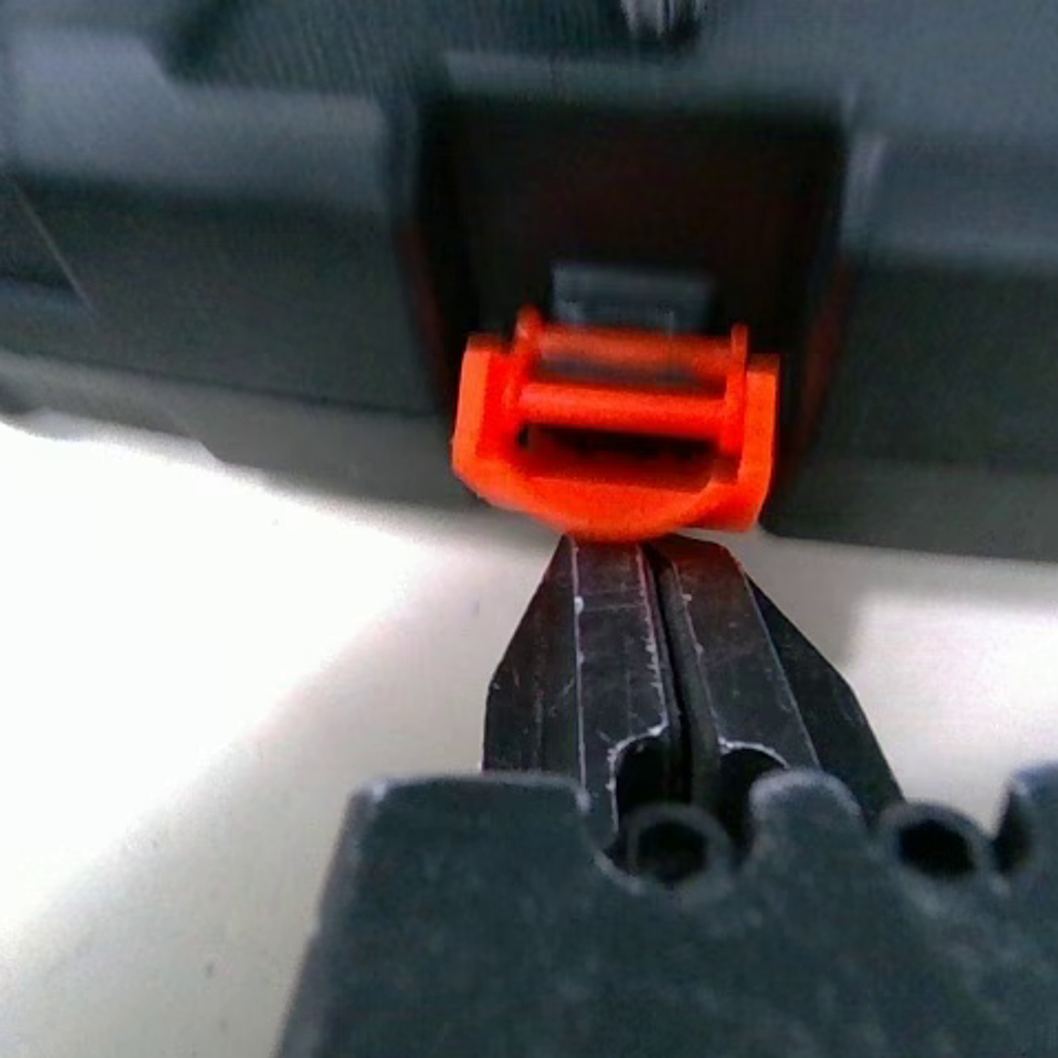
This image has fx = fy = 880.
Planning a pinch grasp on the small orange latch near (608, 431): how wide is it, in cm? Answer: To grasp the small orange latch near (608, 431), the gripper must open about 1.9 cm.
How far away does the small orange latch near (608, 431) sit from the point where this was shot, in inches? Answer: Along the camera's viewing axis, the small orange latch near (608, 431) is 3.2 in out.
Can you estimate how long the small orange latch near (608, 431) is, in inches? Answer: The longest measurement of the small orange latch near (608, 431) is around 1.1 in.
